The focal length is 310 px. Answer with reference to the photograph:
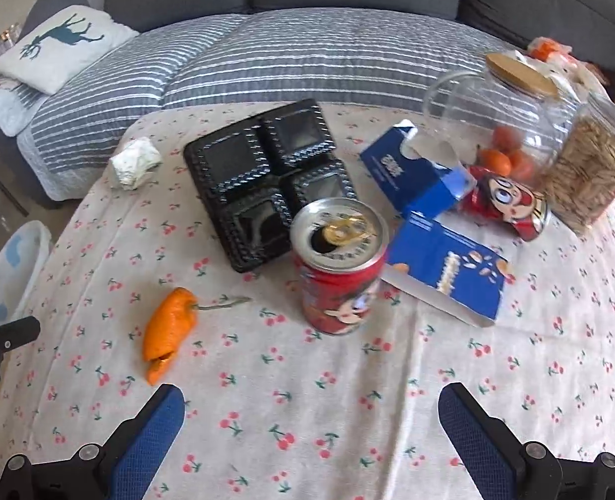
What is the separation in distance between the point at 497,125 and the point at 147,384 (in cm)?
39.8

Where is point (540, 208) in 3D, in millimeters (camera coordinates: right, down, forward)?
(201, -45, 211)

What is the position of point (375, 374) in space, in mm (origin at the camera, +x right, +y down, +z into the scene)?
(45, 82, 189)

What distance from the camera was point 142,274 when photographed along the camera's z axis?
0.25 meters

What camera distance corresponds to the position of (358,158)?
31.7 cm

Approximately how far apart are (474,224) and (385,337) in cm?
14.5

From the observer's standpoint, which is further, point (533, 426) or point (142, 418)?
point (533, 426)

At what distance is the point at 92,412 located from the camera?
0.18m

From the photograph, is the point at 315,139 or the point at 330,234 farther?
the point at 315,139

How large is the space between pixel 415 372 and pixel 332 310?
75 mm

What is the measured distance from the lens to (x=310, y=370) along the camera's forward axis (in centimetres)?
19.6

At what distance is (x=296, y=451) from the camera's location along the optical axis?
0.16 meters

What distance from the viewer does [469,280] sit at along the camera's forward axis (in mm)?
196

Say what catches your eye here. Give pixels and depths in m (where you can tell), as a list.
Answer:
- cherry-print tablecloth (310, 447): 0.164 m
- striped sofa (310, 63): 0.388 m
- opened red can (340, 268): 0.146 m
- black plastic tray (271, 181): 0.218 m
- orange peel (169, 330): 0.197 m
- white bin (14, 273)

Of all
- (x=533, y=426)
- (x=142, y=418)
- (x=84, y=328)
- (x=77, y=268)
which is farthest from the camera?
(x=77, y=268)

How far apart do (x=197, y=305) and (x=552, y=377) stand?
29.4cm

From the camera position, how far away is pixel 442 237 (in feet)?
0.72

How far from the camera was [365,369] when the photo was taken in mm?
192
